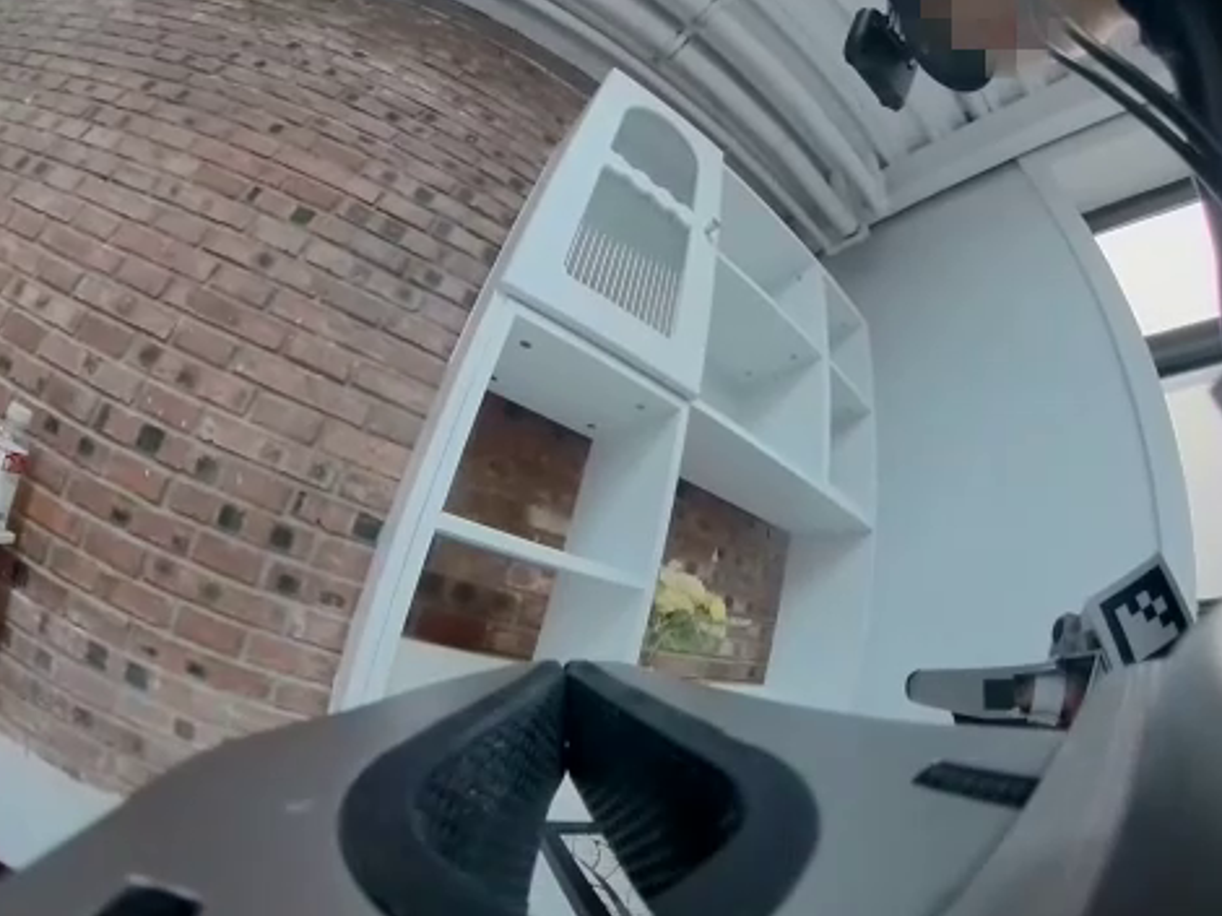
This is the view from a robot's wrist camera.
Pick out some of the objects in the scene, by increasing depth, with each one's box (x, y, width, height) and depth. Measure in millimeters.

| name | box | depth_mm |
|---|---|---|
| white shelf cabinet | [335, 73, 541, 635] | 498 |
| yellow flower bouquet | [647, 562, 81, 94] | 605 |

